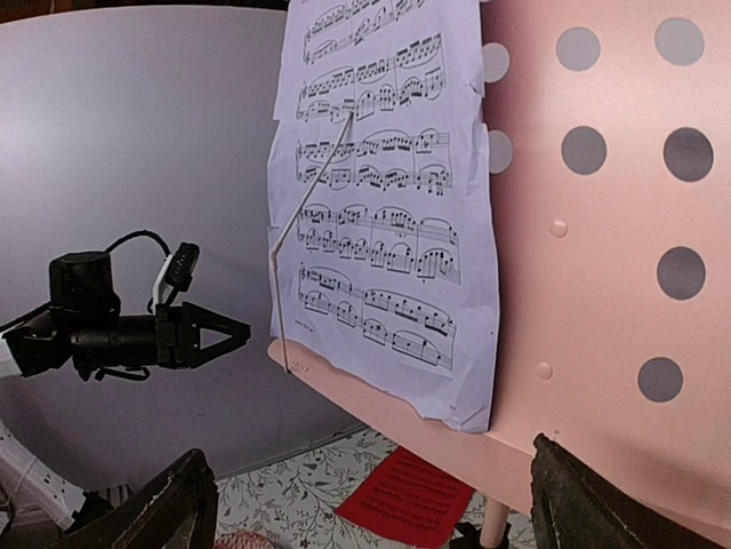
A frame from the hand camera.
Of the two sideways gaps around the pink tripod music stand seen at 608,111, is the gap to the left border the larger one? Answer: yes
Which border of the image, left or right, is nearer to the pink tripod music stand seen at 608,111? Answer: right
